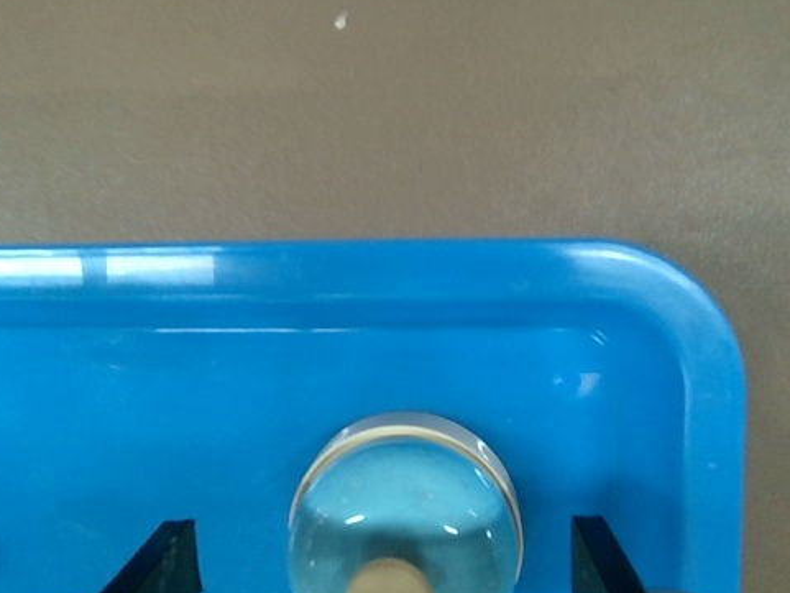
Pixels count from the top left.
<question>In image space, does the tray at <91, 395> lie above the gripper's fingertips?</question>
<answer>yes</answer>
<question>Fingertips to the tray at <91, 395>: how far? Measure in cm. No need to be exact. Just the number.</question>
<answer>10</answer>
